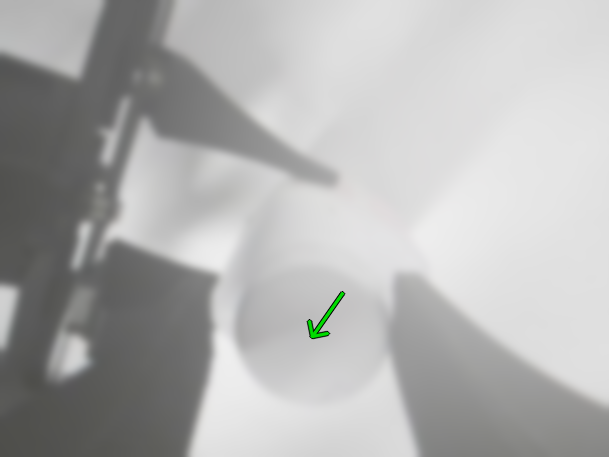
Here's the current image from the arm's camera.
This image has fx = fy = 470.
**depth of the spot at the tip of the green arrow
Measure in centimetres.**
Approx. 11.4 cm.

